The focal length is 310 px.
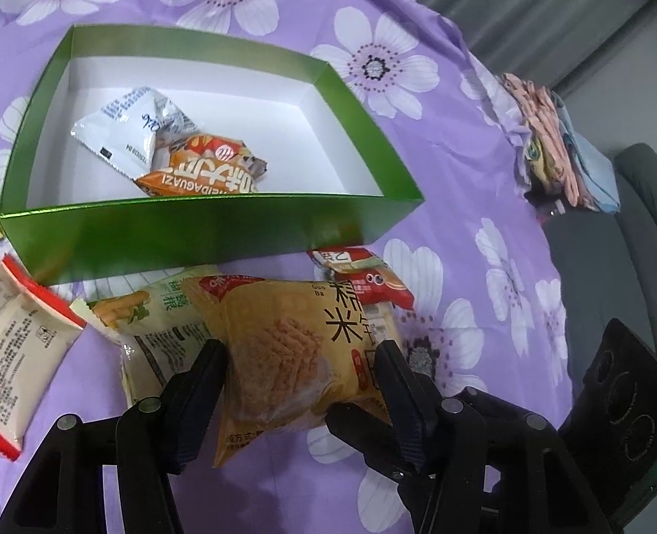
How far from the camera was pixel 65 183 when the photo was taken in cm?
13.9

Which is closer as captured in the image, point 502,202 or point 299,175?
point 299,175

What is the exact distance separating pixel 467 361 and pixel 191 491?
273mm

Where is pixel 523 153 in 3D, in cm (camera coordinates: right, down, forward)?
(48.3, -27.2, 59.9)

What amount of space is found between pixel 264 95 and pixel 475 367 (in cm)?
37.0

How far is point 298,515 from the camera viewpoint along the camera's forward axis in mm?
133

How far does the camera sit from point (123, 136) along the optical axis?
0.497 feet

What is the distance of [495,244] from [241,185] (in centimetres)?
47.2

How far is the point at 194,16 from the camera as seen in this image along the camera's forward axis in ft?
1.04

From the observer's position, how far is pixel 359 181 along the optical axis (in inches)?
10.91

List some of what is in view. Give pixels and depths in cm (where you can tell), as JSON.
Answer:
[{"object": "cream red-edged packet", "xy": [3, 354]}, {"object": "green-print packet", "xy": [146, 325], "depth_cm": 12.0}, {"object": "orange packet", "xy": [200, 172], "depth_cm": 14.7}, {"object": "green box", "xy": [205, 231], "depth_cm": 14.4}, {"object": "yellow rice-cracker packet", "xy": [290, 344], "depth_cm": 10.5}, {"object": "white packet", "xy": [122, 132], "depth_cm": 15.0}]

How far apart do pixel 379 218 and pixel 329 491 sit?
192mm

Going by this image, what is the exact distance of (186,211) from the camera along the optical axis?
0.401 feet

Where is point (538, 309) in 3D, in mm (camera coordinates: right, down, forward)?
(461, 91, 544)

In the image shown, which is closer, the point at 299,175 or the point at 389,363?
the point at 389,363

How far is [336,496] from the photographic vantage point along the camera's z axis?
0.15 m

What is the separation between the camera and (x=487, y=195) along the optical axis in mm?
582

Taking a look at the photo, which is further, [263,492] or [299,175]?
[299,175]
